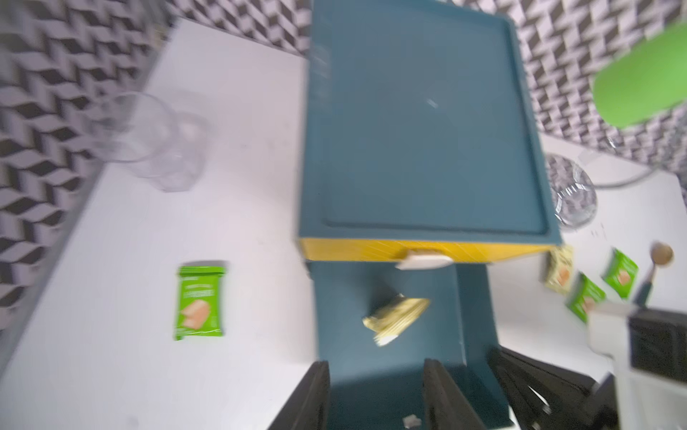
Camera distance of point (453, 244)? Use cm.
Around 16cm

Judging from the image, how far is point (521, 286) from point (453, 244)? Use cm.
Around 35cm

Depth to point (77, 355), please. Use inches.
Around 11in

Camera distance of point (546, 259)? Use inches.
Around 17in

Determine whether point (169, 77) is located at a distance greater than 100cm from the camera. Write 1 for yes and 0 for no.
0

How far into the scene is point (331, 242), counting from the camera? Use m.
Around 0.15m

